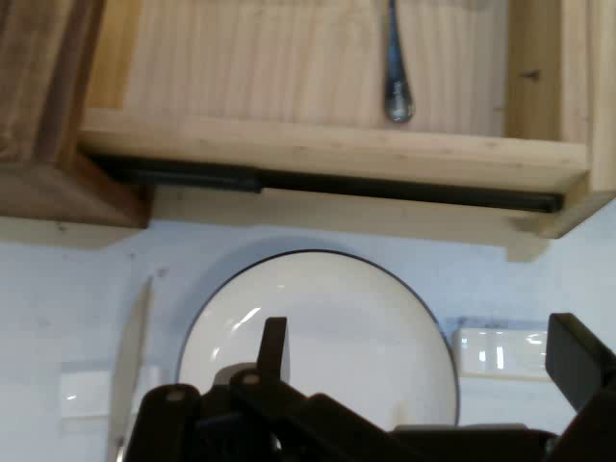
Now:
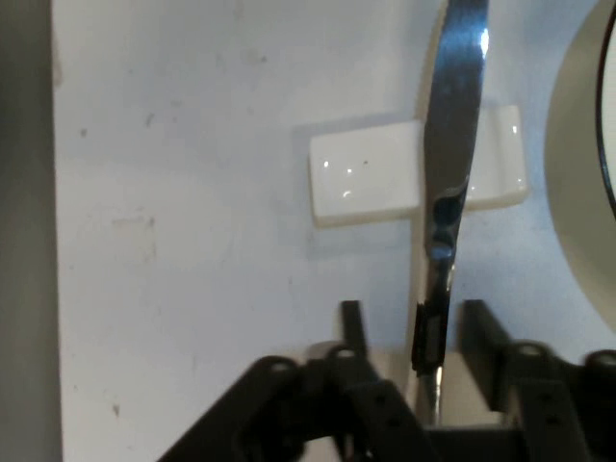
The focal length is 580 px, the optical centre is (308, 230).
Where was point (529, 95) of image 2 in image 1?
[174, 355]
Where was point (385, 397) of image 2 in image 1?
on the gripper
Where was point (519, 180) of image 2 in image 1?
hidden
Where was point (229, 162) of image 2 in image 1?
[20, 380]
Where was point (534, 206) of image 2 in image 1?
hidden
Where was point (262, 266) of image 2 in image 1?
[31, 442]
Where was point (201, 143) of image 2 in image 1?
[6, 368]
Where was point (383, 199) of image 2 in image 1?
[92, 410]
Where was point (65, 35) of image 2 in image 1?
out of view
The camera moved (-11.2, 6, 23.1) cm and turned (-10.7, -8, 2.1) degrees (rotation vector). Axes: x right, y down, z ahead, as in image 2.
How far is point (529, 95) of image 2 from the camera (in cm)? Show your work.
Match in image 1: (174, 355)
Lens distortion: small
Without the rotation = (174, 355) rotated by (10.7, 8, -2.1) degrees = (262, 246)
Parallax in x = 262 - 529 = -267 px
Pixels from centre = 262 - 308 = -46 px
Depth = (focal length * move right - pixels from centre * move ahead) / parallax = (580 * (-11.2) - (-46) * 23.1) / (-267) = (-6496 - (-1062.6)) / (-267) = -5433.4 / (-267) = 20.3 cm
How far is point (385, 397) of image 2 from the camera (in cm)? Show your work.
Match in image 1: it moves with the camera, so can't triangulate
Depth ~ 10.9 cm
